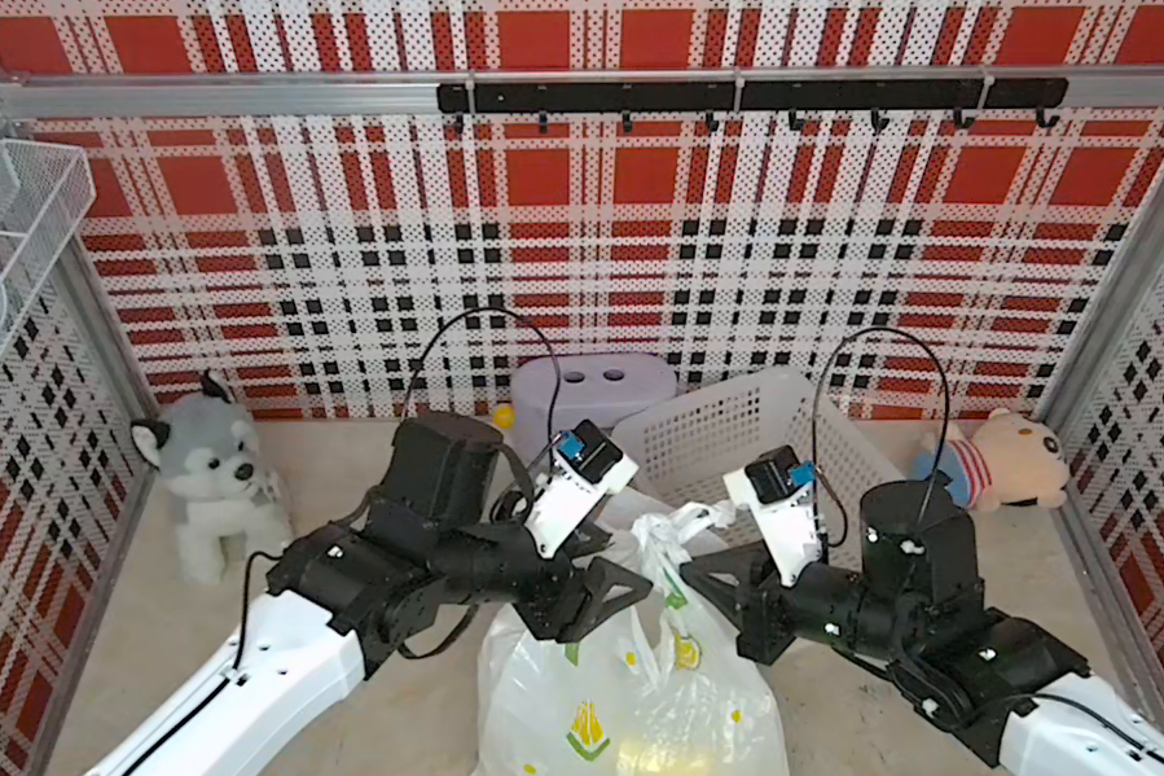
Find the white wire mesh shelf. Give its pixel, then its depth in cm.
(23, 201), 91.8 cm
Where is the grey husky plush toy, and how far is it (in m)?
(231, 502), 1.009 m
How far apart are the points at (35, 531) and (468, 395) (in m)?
0.537
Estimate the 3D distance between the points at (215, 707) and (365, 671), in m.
0.094
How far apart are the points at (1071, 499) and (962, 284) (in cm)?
32.4
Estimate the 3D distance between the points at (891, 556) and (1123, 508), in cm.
70.8
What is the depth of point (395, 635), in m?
0.551
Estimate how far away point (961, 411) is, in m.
1.271
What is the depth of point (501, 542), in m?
0.645
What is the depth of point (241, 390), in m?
1.246
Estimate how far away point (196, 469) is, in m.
0.963
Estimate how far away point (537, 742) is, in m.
0.777
